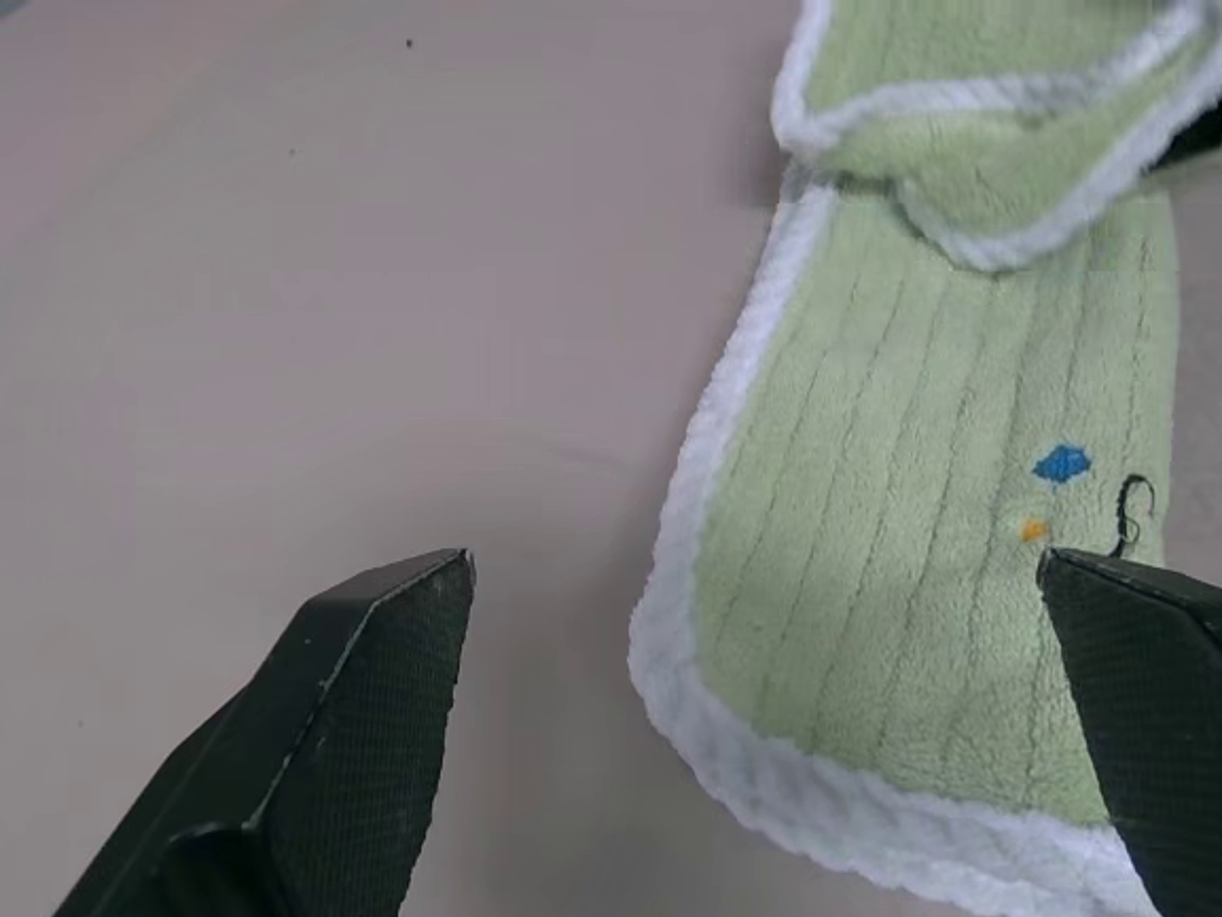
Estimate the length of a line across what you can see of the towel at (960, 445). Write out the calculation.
Actual size ≈ 10.4 cm
Endpoints: (695, 416), (1167, 469)
Apparent size = √((1167 − 695)² + (469 − 416)²) = 475 px
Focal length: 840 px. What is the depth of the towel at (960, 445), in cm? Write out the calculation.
Distance from the camera = focal length × actual size ÷ apparent size = 840 × 10.4 ÷ 475 = 18.4 cm
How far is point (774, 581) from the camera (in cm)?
17.6
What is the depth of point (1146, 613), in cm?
8.0
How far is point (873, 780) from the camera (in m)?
0.144
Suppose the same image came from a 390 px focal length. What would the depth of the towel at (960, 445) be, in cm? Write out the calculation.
Distance from the camera = focal length × actual size ÷ apparent size = 390 × 10.4 ÷ 475 = 8.5 cm
